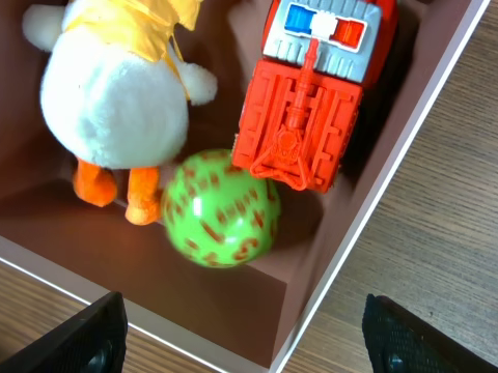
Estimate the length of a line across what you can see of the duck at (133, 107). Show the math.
Actual size ≈ 8.9 cm
Opposite edges: (45, 123), (216, 93)
Size in the image = sqrt((216 - 45)^2 + (123 - 93)^2) = 174 px
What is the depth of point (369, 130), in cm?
19.1
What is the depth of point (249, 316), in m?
0.185
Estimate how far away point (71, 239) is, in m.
0.192
